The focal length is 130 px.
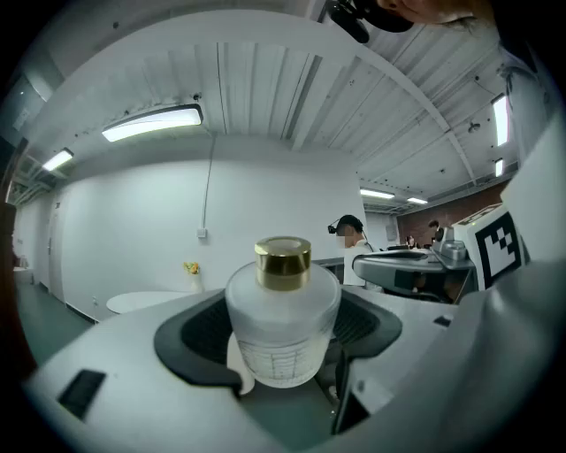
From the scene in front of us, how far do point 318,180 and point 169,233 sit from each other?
5.930 feet

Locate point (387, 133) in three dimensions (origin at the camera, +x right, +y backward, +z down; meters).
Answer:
(1.500, -1.417, -1.338)

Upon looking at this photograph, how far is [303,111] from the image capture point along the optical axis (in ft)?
3.970

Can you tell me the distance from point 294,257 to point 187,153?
6.319 feet

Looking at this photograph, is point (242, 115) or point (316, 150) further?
point (316, 150)

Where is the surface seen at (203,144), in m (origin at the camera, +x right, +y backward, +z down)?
(-0.997, -1.355, -0.996)

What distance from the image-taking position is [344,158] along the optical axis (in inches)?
72.19

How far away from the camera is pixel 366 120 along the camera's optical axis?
50.88 inches

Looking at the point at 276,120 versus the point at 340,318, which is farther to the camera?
the point at 276,120

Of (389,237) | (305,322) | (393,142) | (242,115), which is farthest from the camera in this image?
(389,237)

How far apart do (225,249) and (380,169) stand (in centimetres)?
317.4

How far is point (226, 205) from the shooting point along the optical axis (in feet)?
4.254

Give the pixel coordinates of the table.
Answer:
[146, 300]

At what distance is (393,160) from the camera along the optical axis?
78.95 inches

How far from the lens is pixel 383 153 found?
1872 millimetres

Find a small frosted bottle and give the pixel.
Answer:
(283, 327)

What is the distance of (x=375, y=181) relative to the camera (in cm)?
289.5

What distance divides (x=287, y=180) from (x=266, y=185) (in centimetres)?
25.9

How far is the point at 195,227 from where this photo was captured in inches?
46.72
